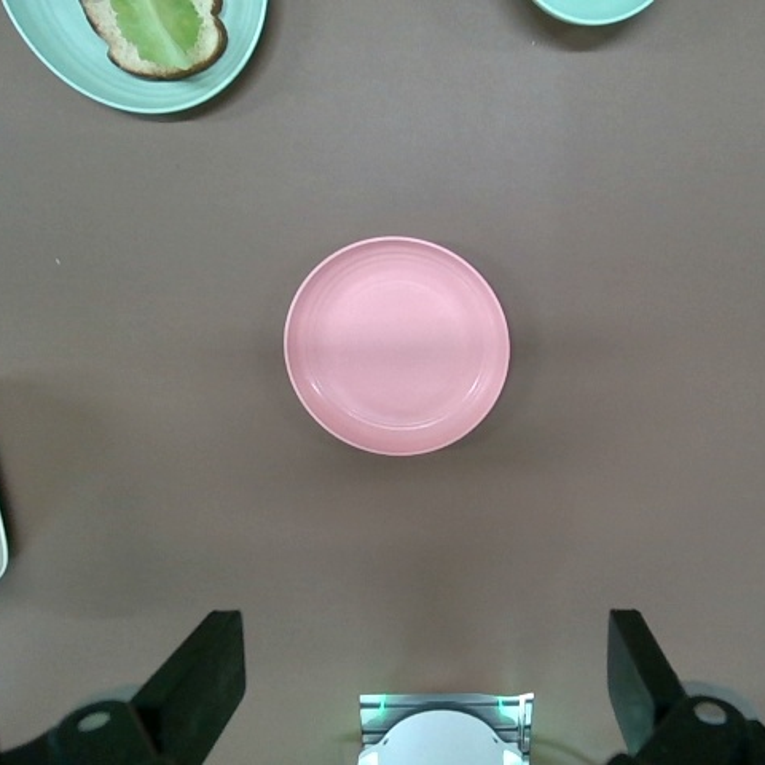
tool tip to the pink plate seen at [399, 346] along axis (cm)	41.0
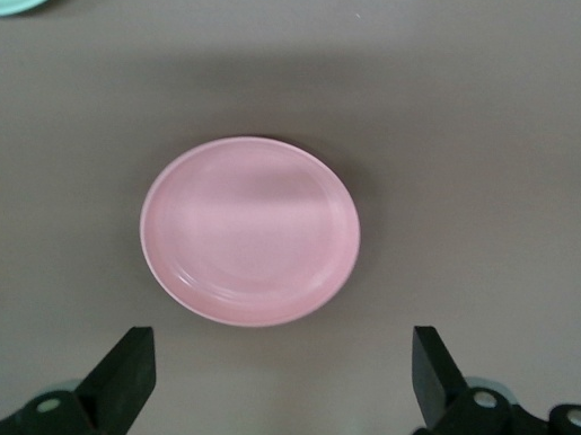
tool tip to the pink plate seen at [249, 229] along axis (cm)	25.8
